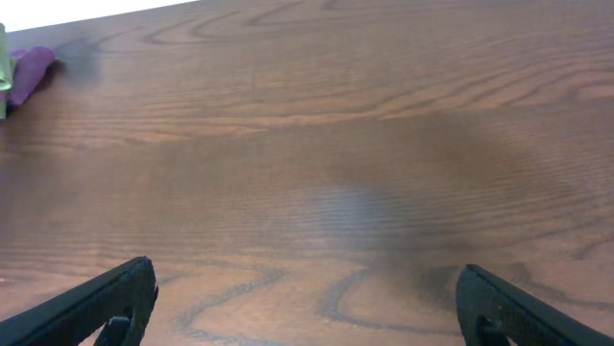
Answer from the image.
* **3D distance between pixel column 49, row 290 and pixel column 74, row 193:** 121 mm.
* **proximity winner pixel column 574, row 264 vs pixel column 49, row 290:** Pixel column 574, row 264.
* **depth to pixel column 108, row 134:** 442 mm.
